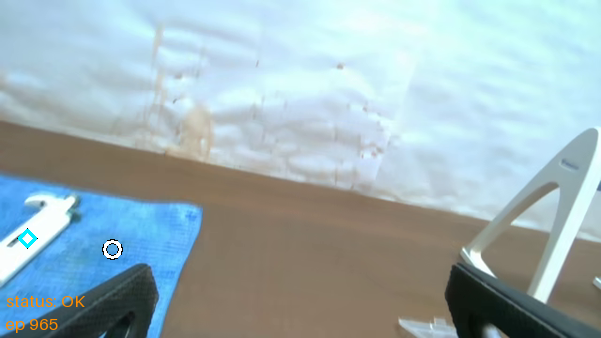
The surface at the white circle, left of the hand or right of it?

Left.

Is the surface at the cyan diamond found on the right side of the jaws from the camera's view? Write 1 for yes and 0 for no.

0

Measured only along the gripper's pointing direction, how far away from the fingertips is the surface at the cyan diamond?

17.2 centimetres.

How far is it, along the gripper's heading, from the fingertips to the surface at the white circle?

19.9 centimetres.

